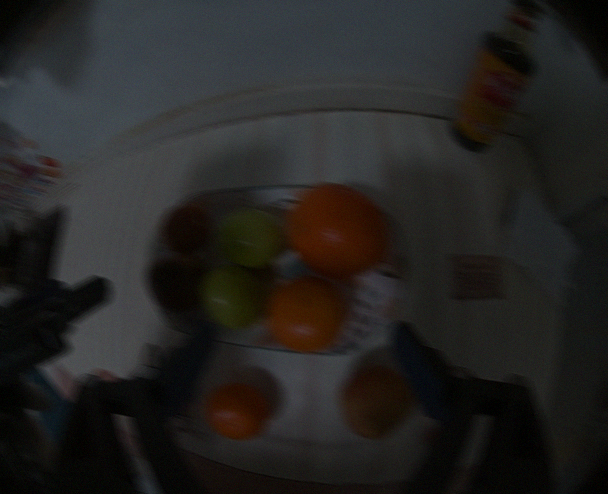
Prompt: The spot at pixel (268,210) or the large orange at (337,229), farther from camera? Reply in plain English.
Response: The farther one is the spot at pixel (268,210).

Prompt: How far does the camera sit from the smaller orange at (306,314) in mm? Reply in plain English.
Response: The camera is 168 millimeters from the smaller orange at (306,314).

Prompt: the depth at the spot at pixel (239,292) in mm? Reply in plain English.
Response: Roughly 189 millimeters from the viewpoint.

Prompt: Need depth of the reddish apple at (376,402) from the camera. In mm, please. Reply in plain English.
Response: 146 millimeters from the camera.

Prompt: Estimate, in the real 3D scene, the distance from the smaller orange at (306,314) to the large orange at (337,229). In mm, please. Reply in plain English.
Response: I'd say 65 millimeters.

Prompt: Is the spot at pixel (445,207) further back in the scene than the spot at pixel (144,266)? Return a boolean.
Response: false

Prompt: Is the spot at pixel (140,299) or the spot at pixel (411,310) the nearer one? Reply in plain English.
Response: Should be the spot at pixel (411,310).

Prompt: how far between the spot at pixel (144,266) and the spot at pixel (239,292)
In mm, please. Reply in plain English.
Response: Straight line: 188 millimeters.

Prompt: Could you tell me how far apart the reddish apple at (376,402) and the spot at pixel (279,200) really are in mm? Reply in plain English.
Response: 208 millimeters

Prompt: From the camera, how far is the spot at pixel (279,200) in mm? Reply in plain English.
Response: 241 millimeters from the camera.

